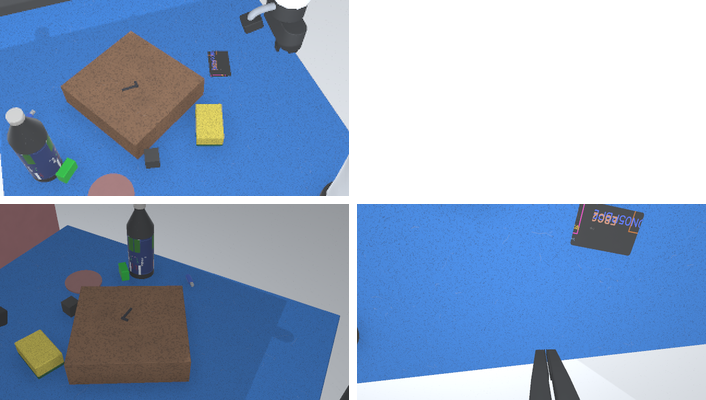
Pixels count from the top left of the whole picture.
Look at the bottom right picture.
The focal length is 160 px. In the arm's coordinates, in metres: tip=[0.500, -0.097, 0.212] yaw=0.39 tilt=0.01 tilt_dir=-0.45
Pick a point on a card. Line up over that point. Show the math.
Card: pixel (606, 228)
Spot straight below the gripper: (536, 299)
Error right in the picture ≈ 0.094 m
Error up in the picture ≈ 0.097 m
Picture right, in the arm's axes = (cos(yaw), sin(yaw)) = (cos(0.39), sin(0.39)) = (0.925, 0.380)
Picture up, in the arm's axes = (-sin(yaw), cos(yaw)) = (-0.380, 0.925)
Move = error right · picture right + error up · picture up = 0.094 · (0.925, 0.380) + 0.097 · (-0.380, 0.925) = (0.050, 0.125) m
Target = tip + move = (0.500, -0.097) + (0.050, 0.125) = (0.550, 0.028) m
Length of the move = √(0.050² + 0.125²) = 0.135 m
Lined up to begin with (within 0.02 m)? 0.135 ≥ 0.02, so no
